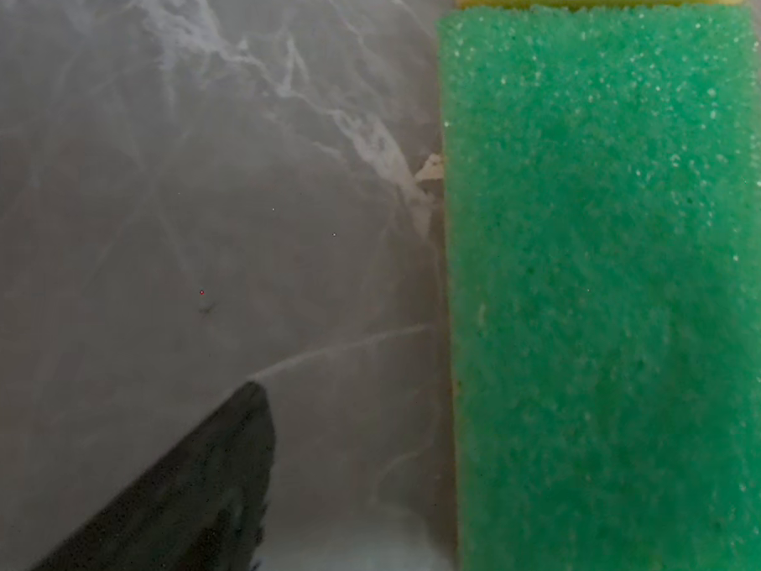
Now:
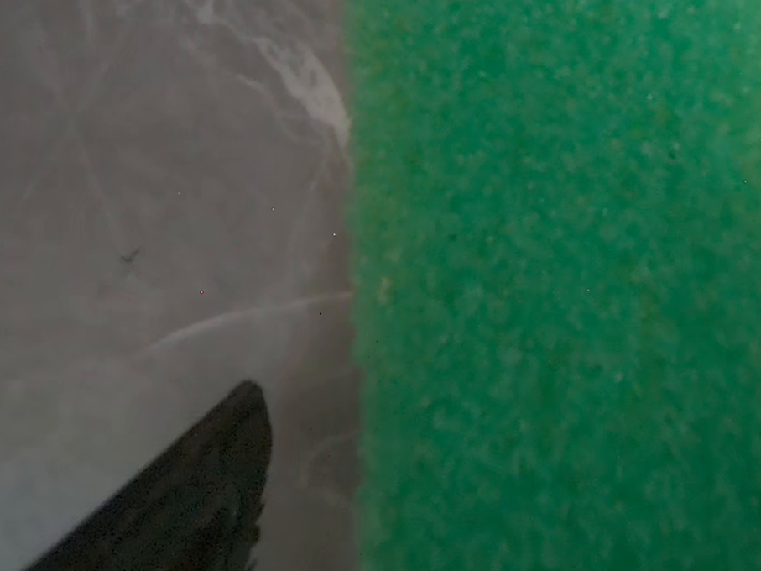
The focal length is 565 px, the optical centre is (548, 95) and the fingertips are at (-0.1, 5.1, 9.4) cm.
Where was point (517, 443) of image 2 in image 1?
[583, 430]
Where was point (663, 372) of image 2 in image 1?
[688, 364]
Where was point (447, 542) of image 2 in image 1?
[534, 515]
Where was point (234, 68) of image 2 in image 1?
[311, 136]
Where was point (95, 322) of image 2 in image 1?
[171, 370]
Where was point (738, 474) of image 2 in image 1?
[743, 436]
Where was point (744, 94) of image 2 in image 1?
[736, 155]
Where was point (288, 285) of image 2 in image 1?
[359, 323]
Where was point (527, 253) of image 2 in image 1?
[588, 279]
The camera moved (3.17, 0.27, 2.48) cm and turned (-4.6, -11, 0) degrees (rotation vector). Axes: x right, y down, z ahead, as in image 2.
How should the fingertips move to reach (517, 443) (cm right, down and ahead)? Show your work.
Match in image 1: (583, 430)
Lens distortion: small
With the camera's turn undone = (583, 430) rotated by (4.6, 11, 0) degrees = (691, 380)
Disparity in x = 691 - 517 = 174 px
Pixels from centre = 691 - 548 = 143 px
Depth = (focal length · move right - pixels from centre · move ahead) / disparity = (565 · 3.17 - 143 · 2.48) / 174 = (1791.05 - 354.64) / 174 = 1436.41 / 174 = 8.3 cm
Right of the camera ≈ -0.4 cm
Down from the camera ≈ 4.8 cm
From the fingertips = (right, down, depth) - fingertips = (-0.4, 4.8, 8.3) - (-0.1, 5.1, 9.4) = (-0.3, -0.3, -1.1) cm
Is that point where the fingertips would close? yes
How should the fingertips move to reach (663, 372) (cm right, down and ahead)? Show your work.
Match in image 1: (688, 364)
Lens distortion: small
With the camera's turn undone = (688, 364) rotated by (4.6, 11, 0) degrees = (803, 326)
Disparity in x = 803 - 663 = 140 px
Pixels from centre = 803 - 548 = 255 px
Depth = (focal length · move right - pixels from centre · move ahead) / disparity = (565 · 3.17 - 255 · 2.48) / 140 = (1791.05 - 632.4) / 140 = 1158.65 / 140 = 8.3 cm
Right of the camera ≈ 1.7 cm
Down from the camera ≈ 3.8 cm
From the fingertips = (right, down, depth) - fingertips = (1.7, 3.8, 8.3) - (-0.1, 5.1, 9.4) = (1.8, -1.3, -1.1) cm
Is that point where the fingertips would close? maybe
